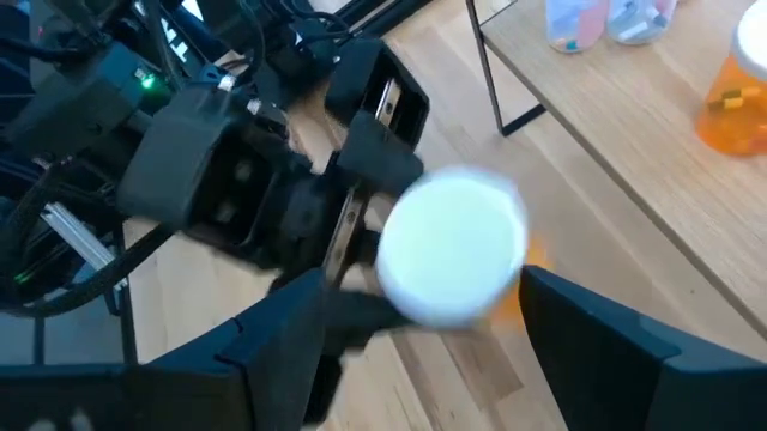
Question for the scene: gripper goes 0.7 in ahead in its facing direction — is the white cap @ <453, 237> still beyond it? Answer yes or no. -> no
Left or right: which way must the jaws travel to line up with the small medicine bottle @ <731, 126>? -> right
What forward distance along the gripper's axis separates the fingertips from the small medicine bottle @ <731, 126>? -> approx. 3.7 in
by how far is the white cap @ <453, 237> above or below the gripper axis in the wrist cam image -> 0.4 in up
